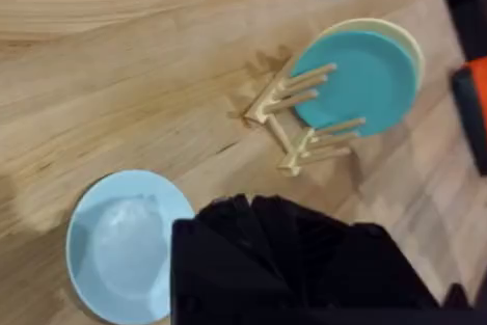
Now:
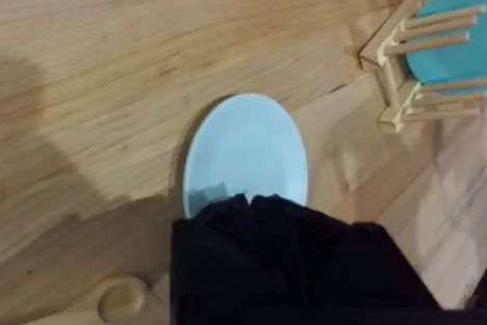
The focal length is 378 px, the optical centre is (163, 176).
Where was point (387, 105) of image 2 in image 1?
[285, 152]
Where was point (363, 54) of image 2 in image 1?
[248, 115]
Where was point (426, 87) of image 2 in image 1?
[318, 132]
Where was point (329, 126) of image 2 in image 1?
[222, 181]
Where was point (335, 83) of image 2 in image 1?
[223, 144]
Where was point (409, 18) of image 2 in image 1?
[287, 77]
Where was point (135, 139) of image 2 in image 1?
[19, 225]
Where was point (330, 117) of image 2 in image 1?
[222, 173]
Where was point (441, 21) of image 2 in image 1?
[306, 79]
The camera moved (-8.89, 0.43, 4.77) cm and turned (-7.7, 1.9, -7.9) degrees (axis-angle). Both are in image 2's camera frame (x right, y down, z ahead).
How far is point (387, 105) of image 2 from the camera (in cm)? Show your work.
Match in image 1: (285, 152)
Lens distortion: small
Without the rotation = (285, 152) rotated by (7.7, -1.9, 7.9) degrees = (279, 117)
Shift in x = 279 − 387 = -108 px
Pixels from centre = 279 − 163 = 116 px
Depth = (focal length × move right − pixels from centre × move ahead) ÷ shift = (378 × (-8.89) − 116 × 4.77) ÷ (-108) = (-3360.42 − 553.32) ÷ (-108) = -3913.74 ÷ (-108) = 36.2 cm
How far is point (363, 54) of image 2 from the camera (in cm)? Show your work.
Match in image 1: (248, 115)
Lens distortion: small
Without the rotation = (248, 115) rotated by (7.7, -1.9, 7.9) degrees = (248, 74)
Shift in x = 248 − 363 = -115 px
Pixels from centre = 248 − 163 = 85 px
Depth = (focal length × move right − pixels from centre × move ahead) ÷ shift = (378 × (-8.89) − 85 × 4.77) ÷ (-115) = (-3360.42 − 405.45) ÷ (-115) = -3765.87 ÷ (-115) = 32.7 cm
